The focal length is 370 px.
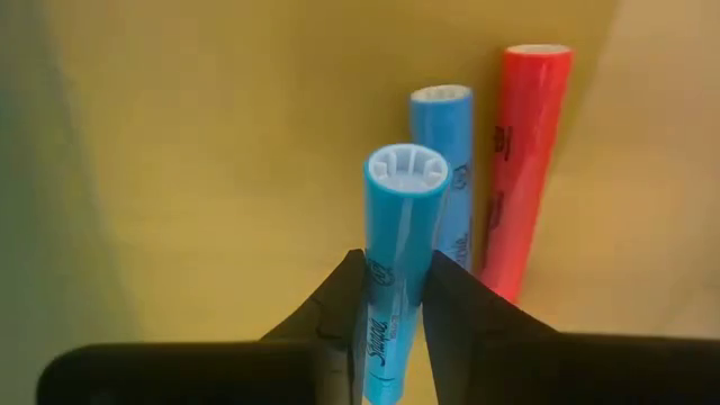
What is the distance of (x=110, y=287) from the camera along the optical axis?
15.4 centimetres

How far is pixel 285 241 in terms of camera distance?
0.146m

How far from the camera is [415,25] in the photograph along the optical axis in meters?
0.107

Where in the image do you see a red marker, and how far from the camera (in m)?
[530, 158], 0.110 m

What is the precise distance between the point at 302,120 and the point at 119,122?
6.0cm

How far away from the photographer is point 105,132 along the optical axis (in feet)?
0.395

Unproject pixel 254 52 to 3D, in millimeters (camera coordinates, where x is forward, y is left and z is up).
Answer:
(110, 31, 46)

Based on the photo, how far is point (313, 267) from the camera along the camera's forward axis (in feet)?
0.501

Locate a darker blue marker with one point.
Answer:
[450, 169]

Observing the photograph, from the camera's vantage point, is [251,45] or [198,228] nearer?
[251,45]

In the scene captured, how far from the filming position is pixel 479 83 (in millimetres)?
116

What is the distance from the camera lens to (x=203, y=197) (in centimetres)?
13.4

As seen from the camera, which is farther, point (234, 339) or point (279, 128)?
point (234, 339)

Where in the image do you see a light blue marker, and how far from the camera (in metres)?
(399, 235), 0.083 metres

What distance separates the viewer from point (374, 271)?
93mm

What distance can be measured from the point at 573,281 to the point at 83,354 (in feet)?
0.582

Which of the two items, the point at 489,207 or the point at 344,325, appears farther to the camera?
the point at 489,207

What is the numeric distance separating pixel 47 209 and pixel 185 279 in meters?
0.055

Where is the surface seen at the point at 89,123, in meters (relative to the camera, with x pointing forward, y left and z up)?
(0.119, 0.088, 0.027)

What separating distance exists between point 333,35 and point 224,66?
3.5cm
